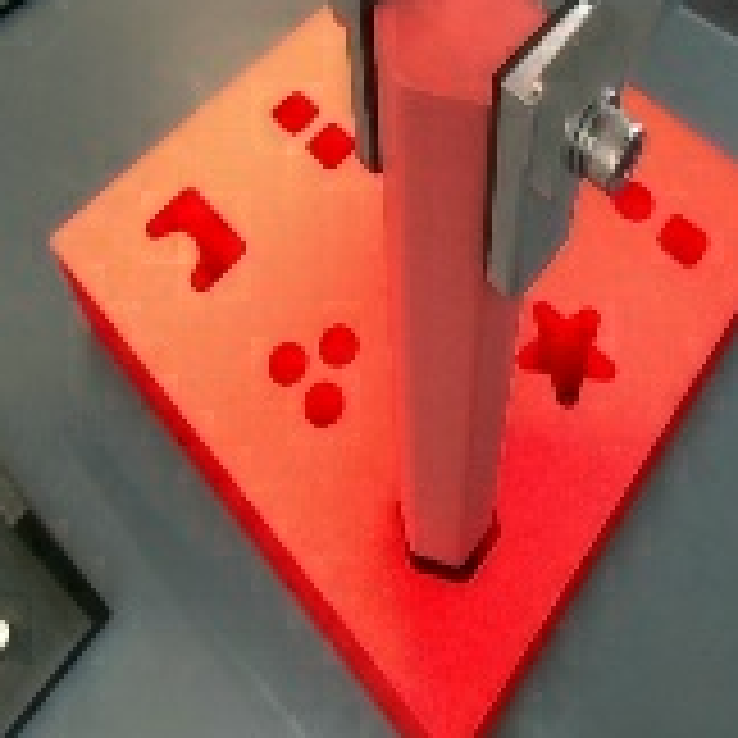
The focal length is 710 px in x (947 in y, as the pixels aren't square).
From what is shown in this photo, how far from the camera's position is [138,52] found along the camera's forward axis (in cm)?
43.3

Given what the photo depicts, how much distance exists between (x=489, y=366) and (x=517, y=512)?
0.092 meters

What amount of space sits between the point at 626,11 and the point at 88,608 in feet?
0.828

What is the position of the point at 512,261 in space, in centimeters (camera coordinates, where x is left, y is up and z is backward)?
(-2.6, 1.5, -12.8)

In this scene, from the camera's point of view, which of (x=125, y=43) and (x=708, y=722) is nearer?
(x=708, y=722)

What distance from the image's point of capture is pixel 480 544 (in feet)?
0.782

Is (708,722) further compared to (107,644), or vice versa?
(107,644)

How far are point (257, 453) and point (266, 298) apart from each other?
0.052 metres

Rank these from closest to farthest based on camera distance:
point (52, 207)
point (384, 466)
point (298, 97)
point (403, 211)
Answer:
point (403, 211) → point (384, 466) → point (298, 97) → point (52, 207)

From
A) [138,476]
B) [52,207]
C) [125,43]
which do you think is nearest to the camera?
[138,476]

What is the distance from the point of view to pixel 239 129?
32.9 centimetres

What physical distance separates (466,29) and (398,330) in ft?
0.182

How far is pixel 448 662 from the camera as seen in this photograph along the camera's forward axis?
22.6cm

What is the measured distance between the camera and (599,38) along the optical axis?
0.346 feet

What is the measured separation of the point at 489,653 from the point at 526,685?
0.053m

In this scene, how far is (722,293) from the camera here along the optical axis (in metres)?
0.277

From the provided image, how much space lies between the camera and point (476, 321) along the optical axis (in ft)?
0.490

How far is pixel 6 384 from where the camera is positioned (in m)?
0.339

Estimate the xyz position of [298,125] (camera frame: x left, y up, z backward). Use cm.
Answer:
(3.4, 8.9, -34.4)

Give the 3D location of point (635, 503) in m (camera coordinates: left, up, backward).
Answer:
(-0.113, -0.043, -0.296)

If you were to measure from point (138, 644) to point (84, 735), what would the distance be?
0.029 meters

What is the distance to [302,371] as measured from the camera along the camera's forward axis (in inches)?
11.25

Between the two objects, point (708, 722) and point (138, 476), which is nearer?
point (708, 722)
